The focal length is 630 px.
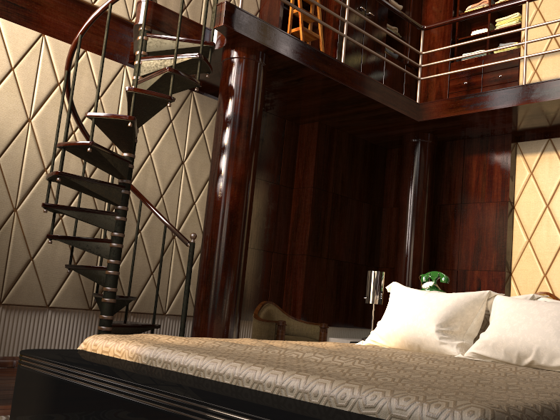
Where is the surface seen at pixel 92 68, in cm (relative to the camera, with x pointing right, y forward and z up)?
(-130, 447, 98)

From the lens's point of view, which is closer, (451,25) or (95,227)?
(95,227)

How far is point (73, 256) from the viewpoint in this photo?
4328 millimetres

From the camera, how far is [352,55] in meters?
5.80

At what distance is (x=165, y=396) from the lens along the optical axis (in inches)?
52.3

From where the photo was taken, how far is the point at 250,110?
166 inches

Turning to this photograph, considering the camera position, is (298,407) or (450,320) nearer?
(298,407)

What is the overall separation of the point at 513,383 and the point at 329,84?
3459 millimetres

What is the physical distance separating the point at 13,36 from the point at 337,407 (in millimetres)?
3649

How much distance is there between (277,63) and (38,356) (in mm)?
3120

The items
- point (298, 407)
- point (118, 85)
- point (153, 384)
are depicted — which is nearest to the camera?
point (298, 407)

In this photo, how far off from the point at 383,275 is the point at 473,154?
2706mm

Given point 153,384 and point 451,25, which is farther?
point 451,25

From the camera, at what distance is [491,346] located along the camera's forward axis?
2275mm

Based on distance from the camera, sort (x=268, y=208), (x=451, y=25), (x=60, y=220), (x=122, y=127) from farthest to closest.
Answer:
(x=451, y=25) → (x=268, y=208) → (x=60, y=220) → (x=122, y=127)

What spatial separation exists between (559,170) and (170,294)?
3344mm

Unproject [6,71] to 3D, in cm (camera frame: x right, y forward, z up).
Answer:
(-172, 406, 87)

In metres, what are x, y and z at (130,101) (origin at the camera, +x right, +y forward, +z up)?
(-0.87, 3.74, 0.63)

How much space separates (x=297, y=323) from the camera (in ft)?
16.3

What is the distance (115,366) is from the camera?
1700 millimetres

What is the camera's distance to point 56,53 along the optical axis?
169 inches

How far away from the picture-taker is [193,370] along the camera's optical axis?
1.66m

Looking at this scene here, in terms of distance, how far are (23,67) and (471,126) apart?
354cm
